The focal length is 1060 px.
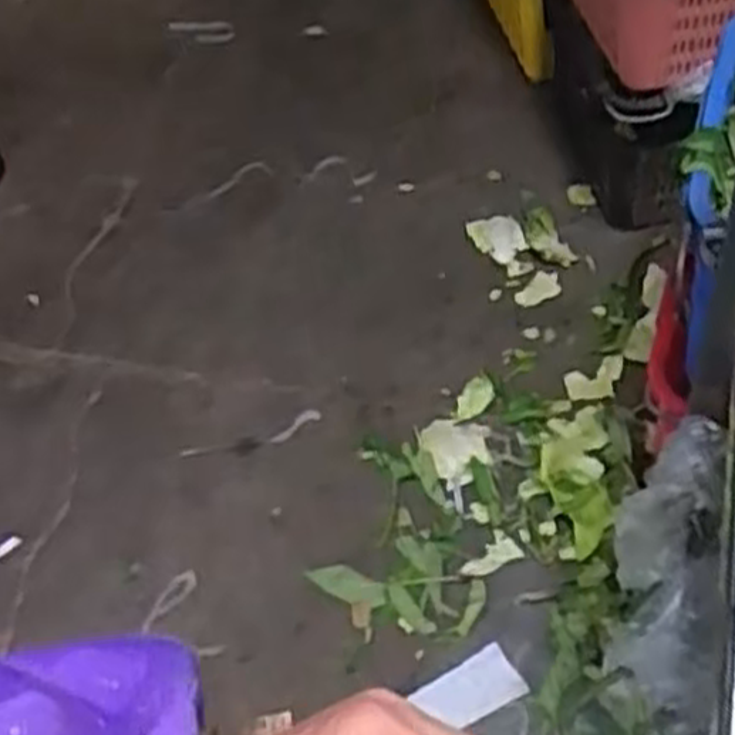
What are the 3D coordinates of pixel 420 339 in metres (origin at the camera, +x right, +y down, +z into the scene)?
(0.088, -0.048, 1.775)

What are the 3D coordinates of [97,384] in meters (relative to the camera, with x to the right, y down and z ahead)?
(-0.426, 0.025, 1.741)

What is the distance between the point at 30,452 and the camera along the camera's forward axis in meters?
1.668

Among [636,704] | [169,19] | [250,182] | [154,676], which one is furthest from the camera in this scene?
[169,19]

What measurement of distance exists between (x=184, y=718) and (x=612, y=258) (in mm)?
1574

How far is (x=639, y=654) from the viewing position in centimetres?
93.1

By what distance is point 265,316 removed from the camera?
1.790 meters

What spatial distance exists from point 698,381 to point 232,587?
2.352 ft

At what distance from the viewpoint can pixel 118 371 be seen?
1.768m

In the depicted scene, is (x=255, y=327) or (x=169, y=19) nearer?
(x=255, y=327)

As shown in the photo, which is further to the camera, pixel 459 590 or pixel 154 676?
pixel 459 590

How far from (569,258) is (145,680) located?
1.514 metres

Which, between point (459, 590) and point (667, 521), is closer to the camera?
point (667, 521)

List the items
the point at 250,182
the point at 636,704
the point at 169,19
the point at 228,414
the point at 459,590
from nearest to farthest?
the point at 636,704
the point at 459,590
the point at 228,414
the point at 250,182
the point at 169,19

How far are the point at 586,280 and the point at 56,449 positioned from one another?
879mm

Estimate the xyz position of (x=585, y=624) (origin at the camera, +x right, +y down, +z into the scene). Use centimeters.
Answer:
(28.3, 33.3, 138.9)

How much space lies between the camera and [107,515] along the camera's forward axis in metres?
1.548

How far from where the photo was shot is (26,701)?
35.8 cm

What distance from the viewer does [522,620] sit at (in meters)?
1.414

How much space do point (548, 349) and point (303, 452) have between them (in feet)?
1.360

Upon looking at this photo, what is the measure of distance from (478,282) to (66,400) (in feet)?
2.278

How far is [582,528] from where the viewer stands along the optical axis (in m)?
1.457

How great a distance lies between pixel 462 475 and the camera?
1.523 m
